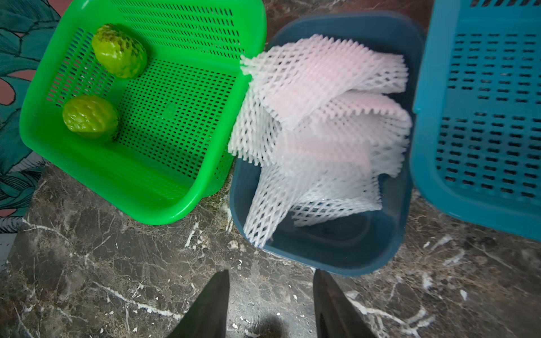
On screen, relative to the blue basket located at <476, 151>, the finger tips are lower.
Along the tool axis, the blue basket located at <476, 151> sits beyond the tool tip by 0.13 m.
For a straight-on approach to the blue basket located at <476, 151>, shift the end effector 0.22 m right and 0.02 m up.
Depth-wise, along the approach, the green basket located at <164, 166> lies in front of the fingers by 0.22 m.
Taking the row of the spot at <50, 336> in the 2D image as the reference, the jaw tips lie above it.
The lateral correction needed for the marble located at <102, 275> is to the left.
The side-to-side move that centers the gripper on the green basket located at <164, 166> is 0.18 m left.
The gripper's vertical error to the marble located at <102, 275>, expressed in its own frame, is 0.20 m down.
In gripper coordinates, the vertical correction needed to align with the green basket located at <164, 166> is 0.04 m down.
